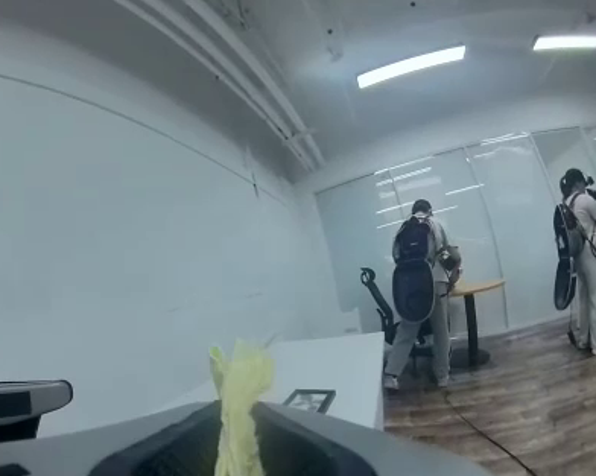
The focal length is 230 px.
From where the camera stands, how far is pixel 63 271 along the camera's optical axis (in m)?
0.529

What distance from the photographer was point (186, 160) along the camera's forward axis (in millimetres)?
1387

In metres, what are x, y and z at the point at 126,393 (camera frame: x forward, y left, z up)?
(0.566, 0.621, -0.564)

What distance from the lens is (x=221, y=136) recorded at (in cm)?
193.9

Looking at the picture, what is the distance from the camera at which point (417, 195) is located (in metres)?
2.895

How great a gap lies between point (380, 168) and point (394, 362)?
2351mm

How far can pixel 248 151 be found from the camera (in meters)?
2.344

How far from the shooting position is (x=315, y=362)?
778 mm

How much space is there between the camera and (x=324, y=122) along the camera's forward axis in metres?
3.331

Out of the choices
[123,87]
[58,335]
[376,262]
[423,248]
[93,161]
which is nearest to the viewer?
[58,335]

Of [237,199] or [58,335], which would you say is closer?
[58,335]

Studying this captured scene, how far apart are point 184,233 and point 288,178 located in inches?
91.20

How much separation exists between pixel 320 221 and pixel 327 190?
0.436 meters

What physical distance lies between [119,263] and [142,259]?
118mm

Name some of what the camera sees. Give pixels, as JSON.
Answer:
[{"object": "cloth", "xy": [237, 420]}]

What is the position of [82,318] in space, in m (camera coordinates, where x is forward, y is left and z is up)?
(0.536, 0.737, -0.250)

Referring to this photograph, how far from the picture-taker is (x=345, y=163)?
321.8 cm

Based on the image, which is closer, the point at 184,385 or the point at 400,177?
the point at 184,385
